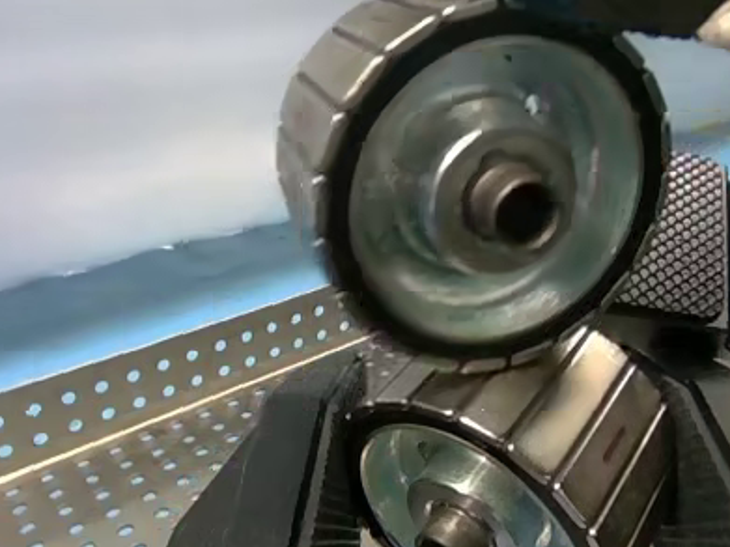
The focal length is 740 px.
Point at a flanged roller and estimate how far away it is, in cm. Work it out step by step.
Location: (473, 140)
Opposite edges: (403, 345), (522, 9)
Size in pixels = √((522 − 403)² + (345 − 9)²) = 356 px
Actual size ≈ 3.7 cm
Distance = focal length × actual size ÷ size in pixels = 740 × 3.7 ÷ 356 = 7.7 cm
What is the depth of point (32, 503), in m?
0.308
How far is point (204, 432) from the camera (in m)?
0.356
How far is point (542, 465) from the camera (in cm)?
7.2
